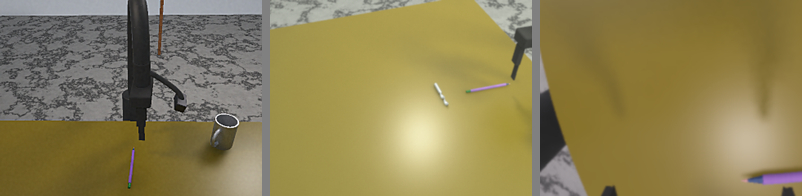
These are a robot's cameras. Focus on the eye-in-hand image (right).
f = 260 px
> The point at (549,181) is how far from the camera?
I'd estimate 124.9 cm.
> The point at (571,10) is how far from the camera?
I'd estimate 16.0 cm.
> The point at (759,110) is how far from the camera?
I'd estimate 16.0 cm.
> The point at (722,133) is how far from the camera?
I'd estimate 17.0 cm.
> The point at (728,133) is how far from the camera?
I'd estimate 17.0 cm.
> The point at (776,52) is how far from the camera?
I'd estimate 14.6 cm.
